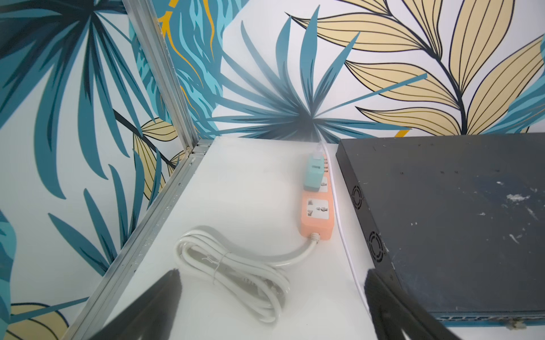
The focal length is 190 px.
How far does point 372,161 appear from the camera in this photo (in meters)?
0.344

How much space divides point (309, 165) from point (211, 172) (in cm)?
21.5

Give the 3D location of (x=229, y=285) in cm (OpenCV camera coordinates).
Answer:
(-5.1, 13.0, 22.6)

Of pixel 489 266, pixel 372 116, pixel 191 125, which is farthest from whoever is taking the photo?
pixel 191 125

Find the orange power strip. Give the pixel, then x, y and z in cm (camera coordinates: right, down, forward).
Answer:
(317,211), at (6.9, 6.2, 29.2)

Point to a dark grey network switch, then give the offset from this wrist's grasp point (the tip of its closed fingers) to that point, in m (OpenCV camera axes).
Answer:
[457,220], offset (0.254, 0.015, 0.165)

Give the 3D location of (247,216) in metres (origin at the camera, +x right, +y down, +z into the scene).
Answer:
(-0.042, 0.076, 0.326)

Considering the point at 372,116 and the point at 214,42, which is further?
the point at 372,116

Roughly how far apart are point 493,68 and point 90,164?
0.690m

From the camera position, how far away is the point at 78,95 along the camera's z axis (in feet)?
0.863

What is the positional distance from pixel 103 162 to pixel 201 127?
23.4cm

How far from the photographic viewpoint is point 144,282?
25.8 cm

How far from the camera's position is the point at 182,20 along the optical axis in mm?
355

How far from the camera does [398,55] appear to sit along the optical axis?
1.134 ft

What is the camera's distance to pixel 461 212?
10.52 inches

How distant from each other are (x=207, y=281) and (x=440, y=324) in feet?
0.848

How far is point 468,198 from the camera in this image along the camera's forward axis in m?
0.284

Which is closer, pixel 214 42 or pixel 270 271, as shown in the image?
pixel 270 271

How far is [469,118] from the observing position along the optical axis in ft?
1.313
